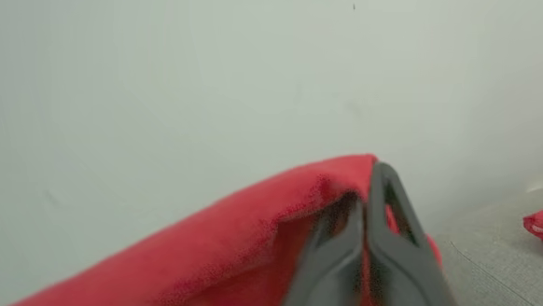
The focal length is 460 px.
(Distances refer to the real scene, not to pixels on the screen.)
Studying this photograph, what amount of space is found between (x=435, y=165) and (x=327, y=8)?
396 millimetres

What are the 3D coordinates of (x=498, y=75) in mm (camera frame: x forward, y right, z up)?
(827, 445, 153)

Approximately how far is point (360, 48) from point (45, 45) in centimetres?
40.7

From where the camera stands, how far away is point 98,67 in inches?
21.56

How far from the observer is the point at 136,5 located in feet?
1.765

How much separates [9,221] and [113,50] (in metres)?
0.228

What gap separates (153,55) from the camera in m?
0.567

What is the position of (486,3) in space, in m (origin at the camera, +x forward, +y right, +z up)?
(0.747, 0.380, 0.268)

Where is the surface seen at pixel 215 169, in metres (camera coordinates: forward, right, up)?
(0.655, -0.075, -0.023)

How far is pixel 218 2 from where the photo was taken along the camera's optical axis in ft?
1.879

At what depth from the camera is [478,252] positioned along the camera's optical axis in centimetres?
54.4

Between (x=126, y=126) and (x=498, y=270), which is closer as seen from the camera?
(x=498, y=270)

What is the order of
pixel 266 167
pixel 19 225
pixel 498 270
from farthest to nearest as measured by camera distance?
pixel 266 167 → pixel 19 225 → pixel 498 270

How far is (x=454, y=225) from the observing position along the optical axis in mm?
610

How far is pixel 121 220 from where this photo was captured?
62.8cm

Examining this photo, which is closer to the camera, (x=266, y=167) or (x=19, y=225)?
(x=19, y=225)

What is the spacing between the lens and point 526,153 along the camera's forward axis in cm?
96.4

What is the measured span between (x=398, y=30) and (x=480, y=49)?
0.201m

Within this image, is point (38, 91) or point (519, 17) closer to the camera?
point (38, 91)

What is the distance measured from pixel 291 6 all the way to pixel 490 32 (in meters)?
0.409

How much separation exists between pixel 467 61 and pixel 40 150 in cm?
67.4

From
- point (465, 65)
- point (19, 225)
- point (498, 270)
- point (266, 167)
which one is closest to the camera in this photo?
point (498, 270)

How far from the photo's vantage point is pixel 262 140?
0.670 m
